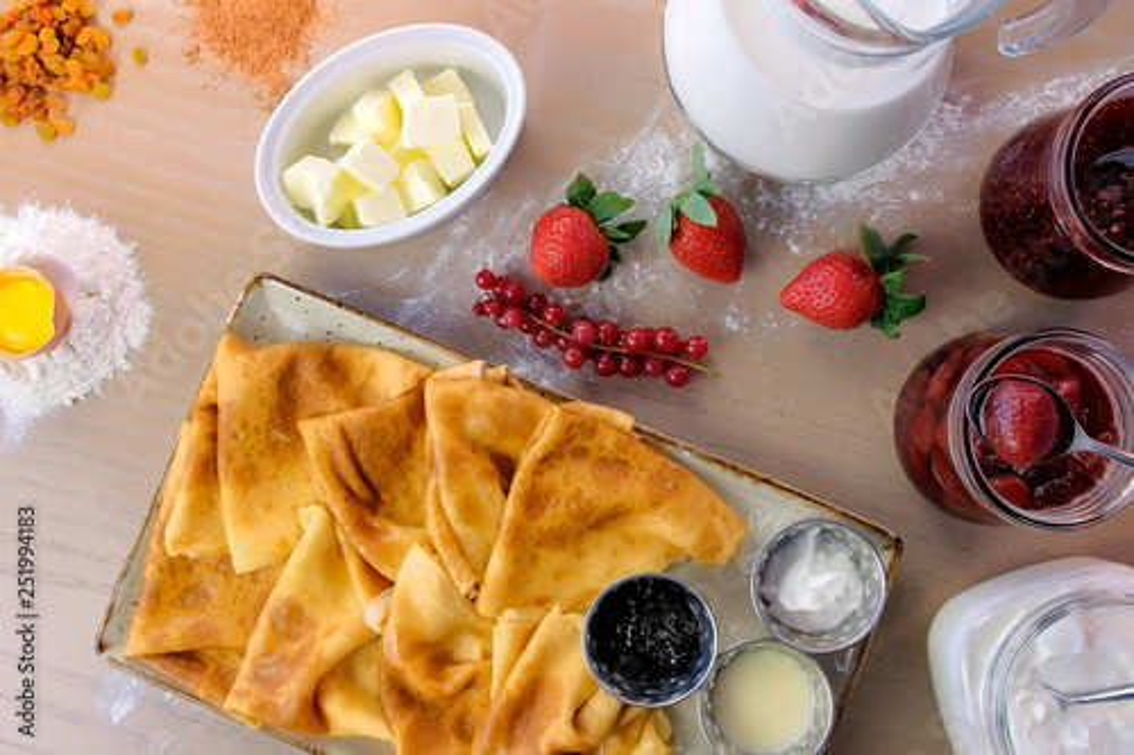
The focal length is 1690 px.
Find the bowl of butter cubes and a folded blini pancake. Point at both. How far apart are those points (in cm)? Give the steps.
Bowl of butter cubes: pixel (391, 137), depth ≈ 71.0 cm
Folded blini pancake: pixel (597, 518), depth ≈ 67.3 cm
Difference across the image ≈ 18.0 cm
Depth difference = 71.0 − 67.3 = 3.7 cm
Straight-line distance = √(difference across the image² + depth difference²) = √(18.0² + 3.7²) = 18.4 cm
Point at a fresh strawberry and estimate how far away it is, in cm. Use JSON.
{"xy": [856, 286], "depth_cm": 66.7}
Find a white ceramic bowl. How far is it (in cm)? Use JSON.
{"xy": [375, 71], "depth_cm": 71.3}
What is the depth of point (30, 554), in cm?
74.8
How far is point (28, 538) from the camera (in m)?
0.748
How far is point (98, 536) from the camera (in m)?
0.744
